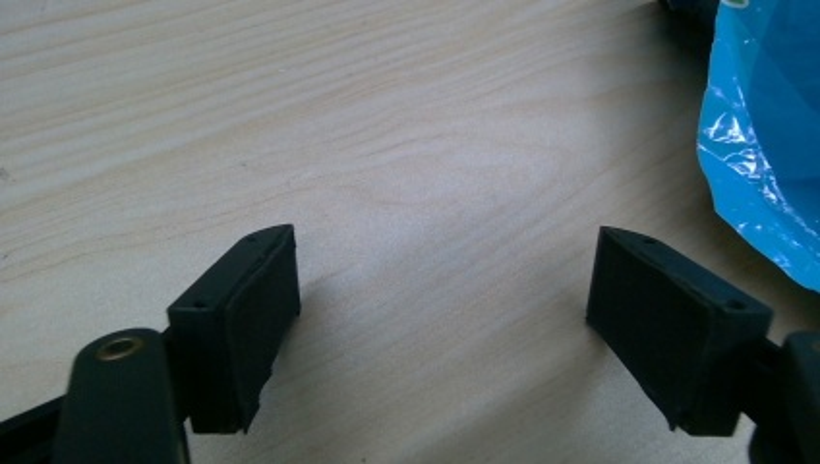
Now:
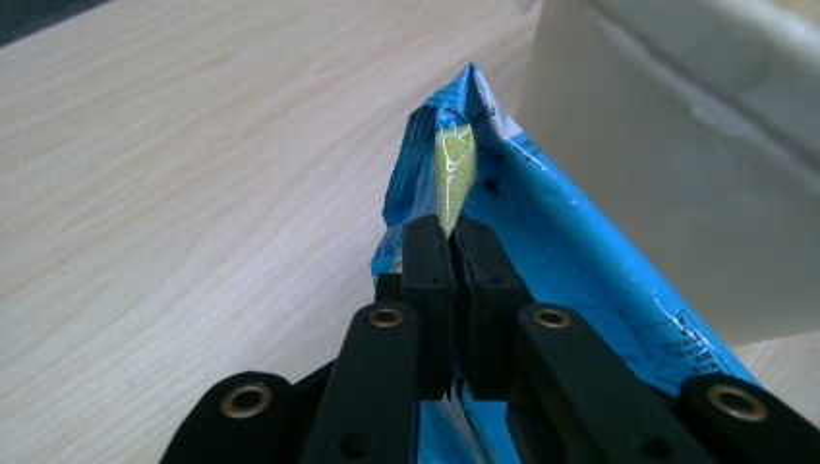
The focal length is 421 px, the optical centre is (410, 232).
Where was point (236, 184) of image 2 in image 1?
out of view
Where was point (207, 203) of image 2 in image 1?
out of view
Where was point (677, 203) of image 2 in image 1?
out of view
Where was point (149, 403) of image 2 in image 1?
[352, 50]
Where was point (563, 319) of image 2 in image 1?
on the gripper
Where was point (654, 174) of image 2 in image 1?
out of view
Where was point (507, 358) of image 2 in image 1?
on the gripper
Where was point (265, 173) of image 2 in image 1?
out of view
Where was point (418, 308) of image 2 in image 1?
on the gripper
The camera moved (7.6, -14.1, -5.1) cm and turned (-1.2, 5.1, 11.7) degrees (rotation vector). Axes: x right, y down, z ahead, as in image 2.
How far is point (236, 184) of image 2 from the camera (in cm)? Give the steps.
Match in image 1: out of view, so can't triangulate
Estimated depth ≈ 24.9 cm
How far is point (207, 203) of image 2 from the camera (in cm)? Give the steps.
Match in image 1: out of view, so can't triangulate
Estimated depth ≈ 24.3 cm
